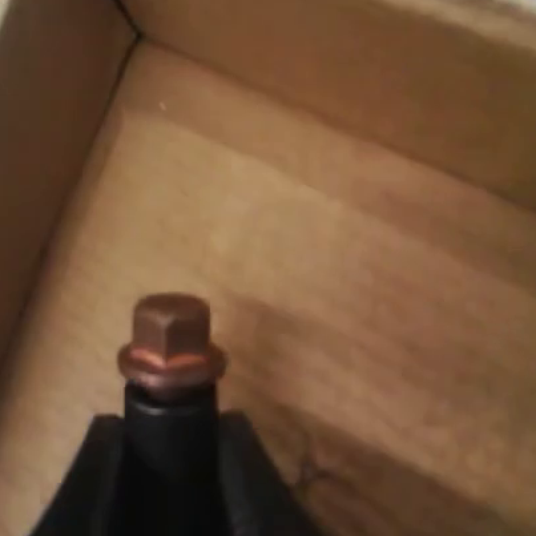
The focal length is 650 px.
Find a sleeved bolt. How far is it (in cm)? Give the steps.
Position in the image: (170, 338)
Edge pixels: (153, 295), (181, 395)
Apparent span = √((181 - 153)² + (395 - 295)²) = 104 px
True span ≈ 1.6 cm
Distance from the camera = focal length · true span / apparent span = 650 · 1.6 / 104 = 10.0 cm
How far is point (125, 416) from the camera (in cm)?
10.4
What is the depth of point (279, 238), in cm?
14.8
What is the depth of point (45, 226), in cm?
15.9
